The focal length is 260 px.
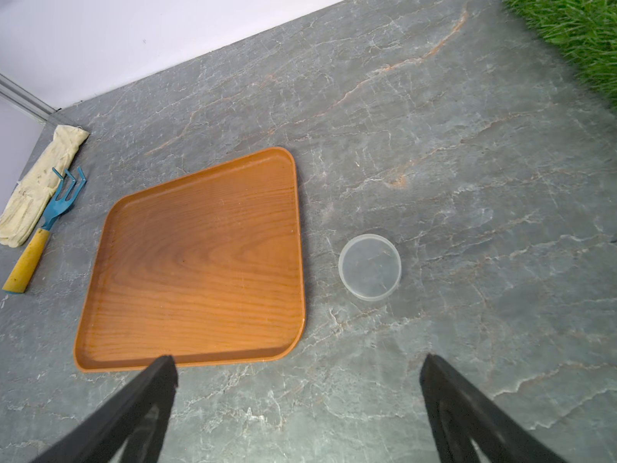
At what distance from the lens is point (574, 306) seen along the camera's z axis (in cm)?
19.4

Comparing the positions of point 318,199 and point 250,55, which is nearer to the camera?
point 318,199

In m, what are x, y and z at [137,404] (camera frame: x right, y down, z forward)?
(-0.049, 0.046, 0.073)

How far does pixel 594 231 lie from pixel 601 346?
7.7 cm

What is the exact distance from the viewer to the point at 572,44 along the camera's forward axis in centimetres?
24.1

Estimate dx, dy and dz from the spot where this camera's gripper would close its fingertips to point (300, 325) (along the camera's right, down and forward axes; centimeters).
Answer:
(-0.4, 3.4, 14.9)

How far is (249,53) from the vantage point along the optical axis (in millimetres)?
421

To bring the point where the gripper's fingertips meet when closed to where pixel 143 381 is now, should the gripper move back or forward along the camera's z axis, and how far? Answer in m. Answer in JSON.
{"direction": "back", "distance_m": 0.020}

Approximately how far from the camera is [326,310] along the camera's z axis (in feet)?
0.81

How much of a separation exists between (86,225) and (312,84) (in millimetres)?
417

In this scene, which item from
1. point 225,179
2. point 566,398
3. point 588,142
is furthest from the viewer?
point 225,179

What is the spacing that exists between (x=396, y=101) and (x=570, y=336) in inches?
9.72

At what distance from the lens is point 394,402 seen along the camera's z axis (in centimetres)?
20.7

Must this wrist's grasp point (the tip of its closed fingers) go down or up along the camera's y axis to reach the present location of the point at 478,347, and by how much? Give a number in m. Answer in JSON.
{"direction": "down", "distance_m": 0.032}

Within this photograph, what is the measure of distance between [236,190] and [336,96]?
169 mm

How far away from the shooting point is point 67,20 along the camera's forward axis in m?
0.45

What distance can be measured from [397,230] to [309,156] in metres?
0.13

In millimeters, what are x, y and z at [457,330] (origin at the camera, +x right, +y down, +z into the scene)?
(115, 72, 210)

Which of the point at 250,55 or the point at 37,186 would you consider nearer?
the point at 250,55

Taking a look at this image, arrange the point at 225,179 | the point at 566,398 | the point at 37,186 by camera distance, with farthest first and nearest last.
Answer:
the point at 37,186
the point at 225,179
the point at 566,398

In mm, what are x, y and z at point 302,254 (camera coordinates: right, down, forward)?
(-6, 22, 271)

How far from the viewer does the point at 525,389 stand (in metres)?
0.19

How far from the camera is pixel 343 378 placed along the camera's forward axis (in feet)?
0.73

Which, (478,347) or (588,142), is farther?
(588,142)

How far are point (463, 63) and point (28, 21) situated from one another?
74.0cm

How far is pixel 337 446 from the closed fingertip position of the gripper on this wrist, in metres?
0.16

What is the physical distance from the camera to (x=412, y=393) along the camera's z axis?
20.5cm
